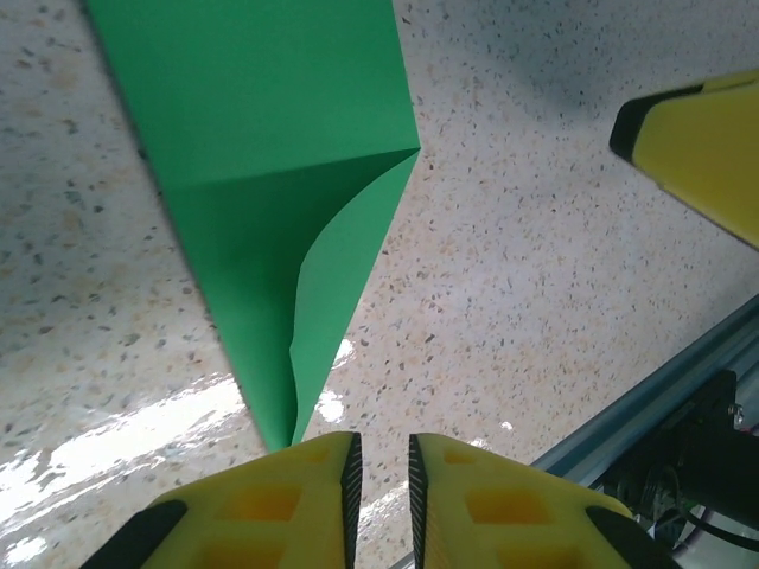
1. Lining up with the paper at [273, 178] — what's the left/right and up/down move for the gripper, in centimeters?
left: 3.7 cm, up: 3.5 cm
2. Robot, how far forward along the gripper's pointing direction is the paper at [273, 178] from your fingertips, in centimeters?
8.1 cm
